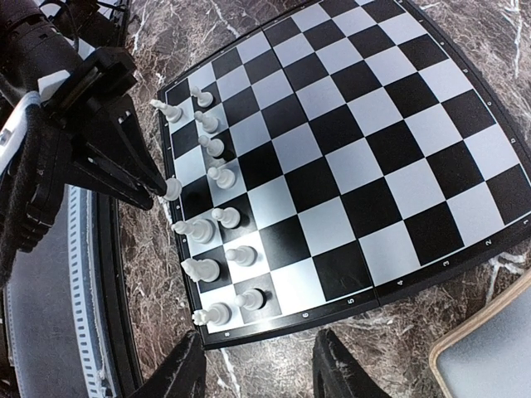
how much to nudge the hand left or right for the white pawn seen at (229, 217)
(A) right 2.2 cm
(B) left 2.2 cm
=> B
State the up/down offset of the board seen at (378, 161) from the gripper's pointing line in the gripper's frame.
(A) down 3.4 cm
(B) up 3.4 cm
=> B
Work out how far left or right the board seen at (378, 161) is from the claw.
(A) right 8.0 cm
(B) left 8.0 cm
=> A
